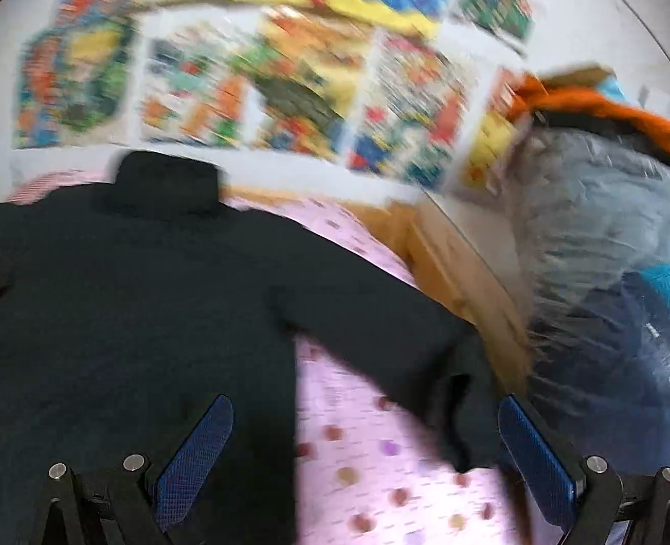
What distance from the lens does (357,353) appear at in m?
0.344

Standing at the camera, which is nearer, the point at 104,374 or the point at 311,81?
the point at 104,374

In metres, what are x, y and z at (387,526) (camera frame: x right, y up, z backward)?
(0.043, -0.229, -0.217)

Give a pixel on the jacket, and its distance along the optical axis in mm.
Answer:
(119, 286), 351 mm

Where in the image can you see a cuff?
[463,413]

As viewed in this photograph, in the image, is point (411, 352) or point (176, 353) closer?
point (176, 353)

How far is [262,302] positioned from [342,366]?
13.5 cm

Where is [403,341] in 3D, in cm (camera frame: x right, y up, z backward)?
(7.9, -8.0, -35.4)

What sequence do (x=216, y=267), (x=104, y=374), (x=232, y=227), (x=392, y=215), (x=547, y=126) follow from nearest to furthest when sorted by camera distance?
(x=104, y=374), (x=547, y=126), (x=216, y=267), (x=232, y=227), (x=392, y=215)

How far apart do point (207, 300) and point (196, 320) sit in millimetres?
40

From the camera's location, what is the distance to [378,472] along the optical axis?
0.264 metres

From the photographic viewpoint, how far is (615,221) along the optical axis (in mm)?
209

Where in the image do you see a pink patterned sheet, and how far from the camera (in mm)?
(400, 522), 220 mm

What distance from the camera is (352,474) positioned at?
26.1cm

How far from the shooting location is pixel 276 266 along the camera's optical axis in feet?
1.505

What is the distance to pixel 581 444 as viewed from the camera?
6.63 inches

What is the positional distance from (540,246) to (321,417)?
1.001ft

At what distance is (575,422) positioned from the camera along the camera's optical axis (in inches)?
7.24

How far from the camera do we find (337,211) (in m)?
0.700

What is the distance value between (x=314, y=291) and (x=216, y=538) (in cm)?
30.6
